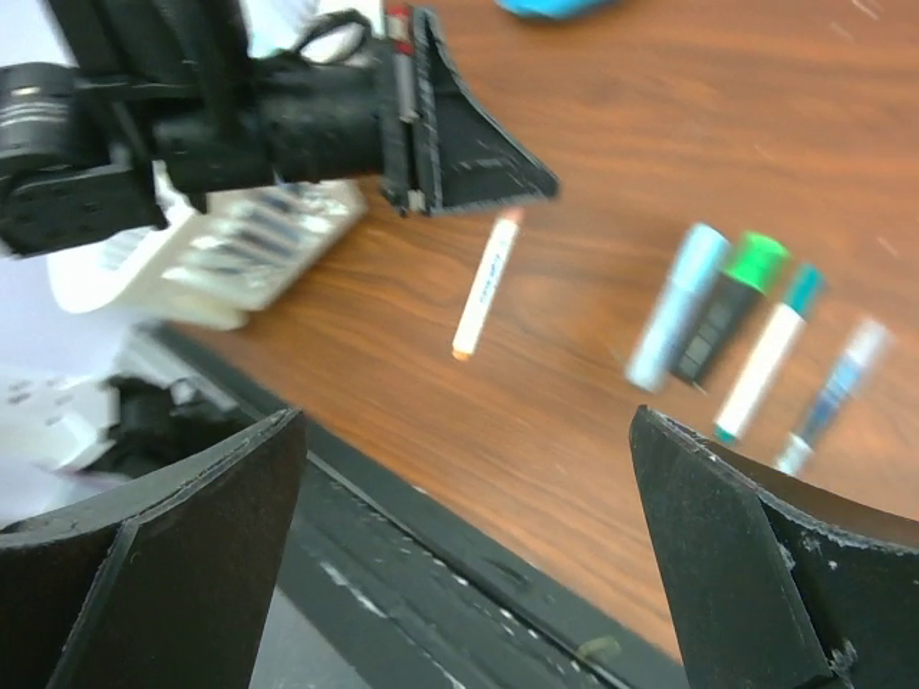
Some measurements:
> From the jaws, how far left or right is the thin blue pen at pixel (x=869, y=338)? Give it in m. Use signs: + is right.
0.237
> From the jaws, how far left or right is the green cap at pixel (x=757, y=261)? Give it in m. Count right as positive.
0.186
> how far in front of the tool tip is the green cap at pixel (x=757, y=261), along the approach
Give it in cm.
19.5
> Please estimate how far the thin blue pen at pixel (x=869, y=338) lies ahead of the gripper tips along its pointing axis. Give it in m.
0.137
